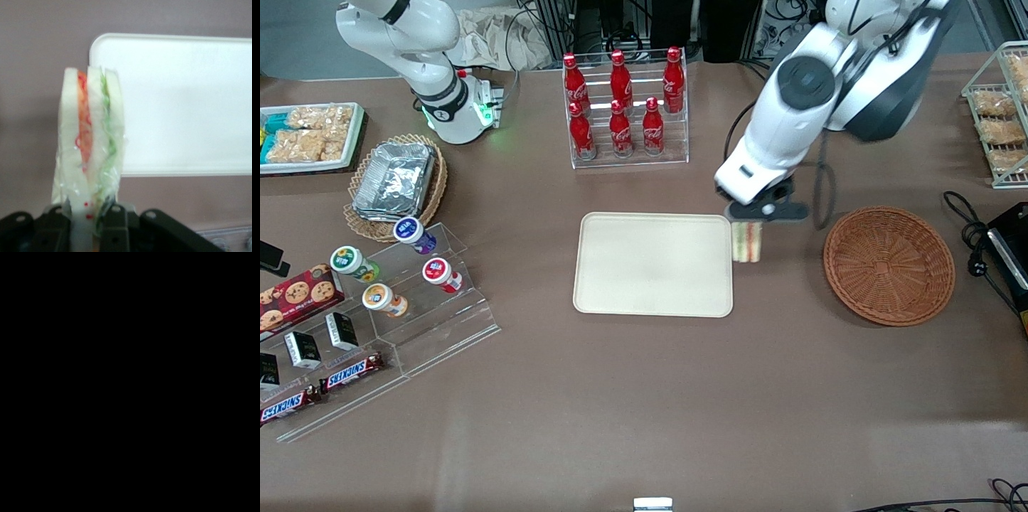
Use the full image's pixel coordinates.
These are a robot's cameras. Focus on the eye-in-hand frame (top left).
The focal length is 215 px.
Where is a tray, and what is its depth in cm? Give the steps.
Position in the image: (201, 102)
Edges: (191, 36), (191, 176)
Size in pixels = 176 - 36 = 140 px
Actual size: about 28.0 cm
Depth = focal length * actual size / size in pixels = 215 * 28.0 / 140 = 43.0 cm
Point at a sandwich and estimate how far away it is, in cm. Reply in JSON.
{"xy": [89, 136], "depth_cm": 12.7}
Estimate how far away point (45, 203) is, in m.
0.46
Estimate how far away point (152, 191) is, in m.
0.46
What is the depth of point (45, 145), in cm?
42.5
